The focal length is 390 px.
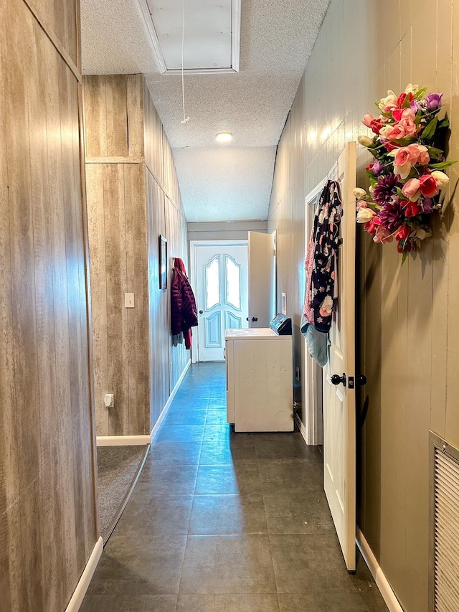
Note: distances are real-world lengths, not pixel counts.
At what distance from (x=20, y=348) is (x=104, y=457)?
2.02 metres

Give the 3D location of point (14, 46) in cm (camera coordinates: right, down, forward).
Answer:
(-62, -75, 111)

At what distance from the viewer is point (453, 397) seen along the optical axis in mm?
1026

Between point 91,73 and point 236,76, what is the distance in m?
1.10

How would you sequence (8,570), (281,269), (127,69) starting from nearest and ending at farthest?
1. (8,570)
2. (127,69)
3. (281,269)

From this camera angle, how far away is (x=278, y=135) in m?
4.27

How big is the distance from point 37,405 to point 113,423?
78.0 inches

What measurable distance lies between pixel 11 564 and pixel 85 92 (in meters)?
3.07

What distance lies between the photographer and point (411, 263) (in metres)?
1.26

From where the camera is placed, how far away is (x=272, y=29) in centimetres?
241

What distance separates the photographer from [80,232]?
166 centimetres

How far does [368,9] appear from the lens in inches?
62.9

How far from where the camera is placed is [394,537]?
1.43 m

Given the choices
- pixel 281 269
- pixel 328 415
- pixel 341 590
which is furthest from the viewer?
pixel 281 269

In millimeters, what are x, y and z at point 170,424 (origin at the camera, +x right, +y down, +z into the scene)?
(-535, 1071, 3498)

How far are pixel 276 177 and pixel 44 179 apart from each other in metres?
3.92

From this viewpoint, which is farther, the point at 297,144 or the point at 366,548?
the point at 297,144

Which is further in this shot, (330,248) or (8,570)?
(330,248)

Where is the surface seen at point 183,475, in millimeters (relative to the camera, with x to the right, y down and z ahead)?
(-307, 1123, 2564)

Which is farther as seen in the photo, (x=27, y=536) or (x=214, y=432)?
(x=214, y=432)

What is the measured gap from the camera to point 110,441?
306cm

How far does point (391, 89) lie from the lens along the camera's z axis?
1.39 meters

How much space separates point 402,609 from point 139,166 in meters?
2.99
